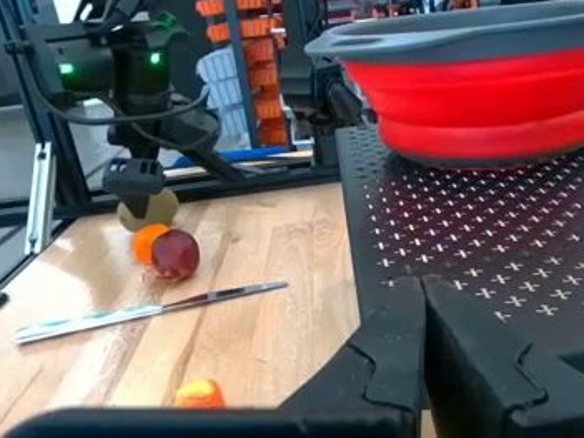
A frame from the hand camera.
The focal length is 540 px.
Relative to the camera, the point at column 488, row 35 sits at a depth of 9.1 inches.
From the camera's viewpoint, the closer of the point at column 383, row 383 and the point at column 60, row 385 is the point at column 383, row 383.
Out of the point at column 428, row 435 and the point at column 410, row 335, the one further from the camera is the point at column 428, row 435.
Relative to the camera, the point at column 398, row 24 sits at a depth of 15.6 inches.
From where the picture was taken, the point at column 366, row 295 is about 7.8 inches away.
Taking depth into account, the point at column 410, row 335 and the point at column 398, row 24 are 14.5 inches apart.
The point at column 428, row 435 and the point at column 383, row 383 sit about 10.9 inches from each other.
